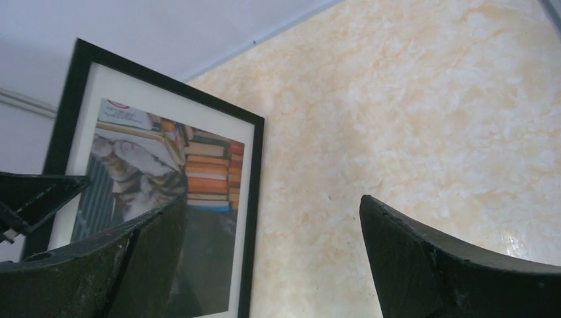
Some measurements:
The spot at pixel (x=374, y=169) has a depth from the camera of 18.9 inches.
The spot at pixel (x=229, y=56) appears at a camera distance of 28.7 inches.
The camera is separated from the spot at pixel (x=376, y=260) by 4.8 inches.
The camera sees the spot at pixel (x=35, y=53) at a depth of 26.5 inches.
